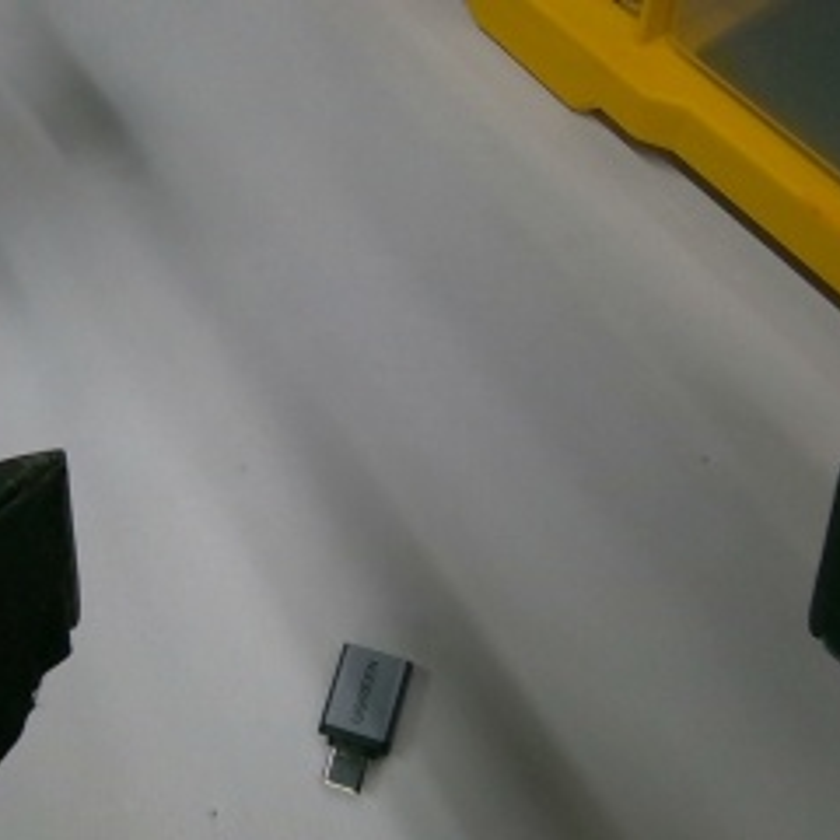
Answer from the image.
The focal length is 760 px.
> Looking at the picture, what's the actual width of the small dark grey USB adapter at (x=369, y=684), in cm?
1.4
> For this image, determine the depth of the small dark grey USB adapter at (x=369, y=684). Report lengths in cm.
15.0
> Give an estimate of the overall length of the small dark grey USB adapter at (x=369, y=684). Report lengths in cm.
2.7
